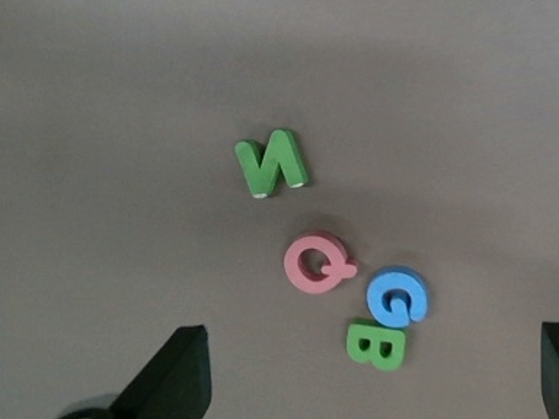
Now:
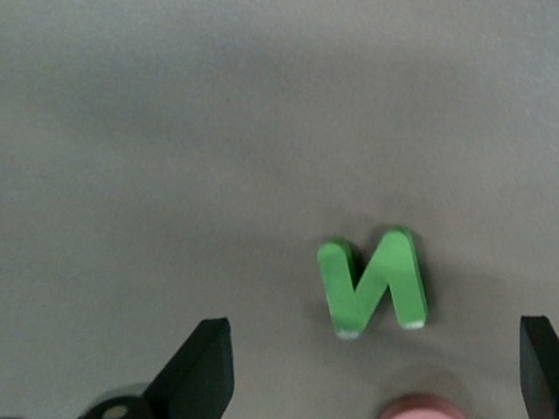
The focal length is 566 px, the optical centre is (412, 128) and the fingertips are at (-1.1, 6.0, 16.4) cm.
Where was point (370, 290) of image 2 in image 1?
[268, 167]
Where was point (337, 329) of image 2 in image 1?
[253, 193]
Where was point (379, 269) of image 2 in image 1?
[271, 153]
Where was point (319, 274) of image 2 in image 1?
[237, 161]
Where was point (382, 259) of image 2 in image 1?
[272, 147]
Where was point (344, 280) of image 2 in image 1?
[253, 163]
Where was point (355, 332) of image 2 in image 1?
[264, 194]
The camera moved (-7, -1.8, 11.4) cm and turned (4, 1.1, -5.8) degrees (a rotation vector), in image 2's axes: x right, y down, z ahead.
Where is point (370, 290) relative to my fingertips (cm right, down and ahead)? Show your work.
Same point in image 1: (268, 167)
Lens distortion: small
With the camera's turn undone = (268, 167) rotated by (-4, -1.1, 5.8) degrees = (250, 192)
Disparity in x = 250 − 370 = -120 px
Pixels from centre = 250 − 412 = -162 px
Depth = (focal length × move right − pixels from centre × move ahead) / disparity = (566 × (-7) − (-162) × 11.4) / (-120) = (-3962 − (-1846.8)) / (-120) = -2115.2 / (-120) = 17.6 cm
Right of the camera = (x − centre x) × depth / focal length = (370 − 412) × 17.6 / 566 = -1.3 cm
Down from the camera = (y − centre y) × depth / focal length = (290 − 128) × 17.6 / 566 = 5.0 cm
Offset = (right, down, depth) − fingertips = (-1.3, 5.0, 17.6) − (-1.1, 6.0, 16.4) = (-0.2, -1.0, 1.2) cm
Between the fingers? maybe
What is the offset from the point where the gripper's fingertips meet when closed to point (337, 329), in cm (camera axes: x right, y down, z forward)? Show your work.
Same point in image 1: (253, 193)
Lens distortion: small
With the camera's turn undone = (253, 193) rotated by (-4, -1.1, 5.8) degrees = (232, 217)
Disparity in y = 217 − 329 = -112 px
Pixels from centre = 217 − 128 = 89 px
Depth = (focal length × move down − pixels from centre × move ahead) / disparity = (566 × (-1.8) − 89 × 11.4) / (-112) = (-1018.8 − 1014.6) / (-112) = -2033.4 / (-112) = 18.2 cm
Right of the camera = (x − centre x) × depth / focal length = (337 − 412) × 18.2 / 566 = -2.4 cm
Down from the camera = (y − centre y) × depth / focal length = (329 − 128) × 18.2 / 566 = 6.5 cm
Offset = (right, down, depth) − fingertips = (-2.4, 6.5, 18.2) − (-1.1, 6.0, 16.4) = (-1.3, 0.5, 1.8) cm
Between the fingers? no
